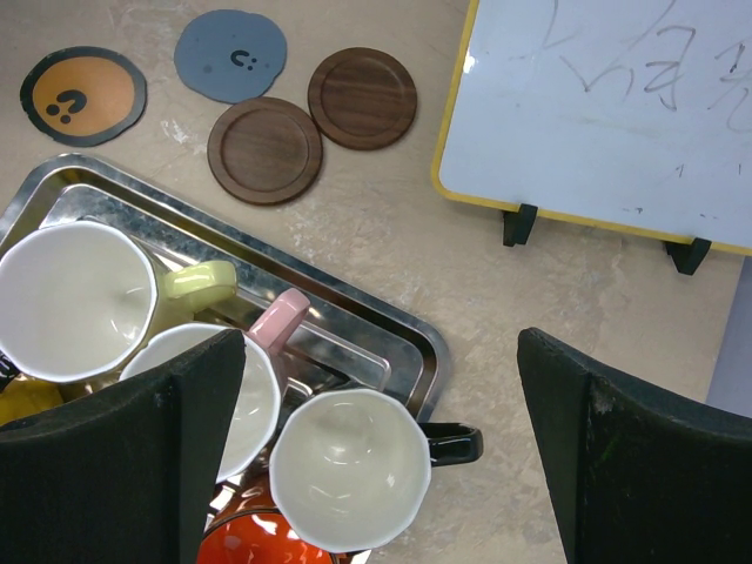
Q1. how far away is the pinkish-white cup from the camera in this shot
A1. about 9.6 inches

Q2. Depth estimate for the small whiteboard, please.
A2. about 12.9 inches

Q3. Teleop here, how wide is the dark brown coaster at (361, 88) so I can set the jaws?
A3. about 3.5 inches

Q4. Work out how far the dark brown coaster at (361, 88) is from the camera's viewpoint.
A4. about 15.0 inches

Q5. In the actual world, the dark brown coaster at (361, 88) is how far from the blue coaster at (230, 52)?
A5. about 4.4 inches

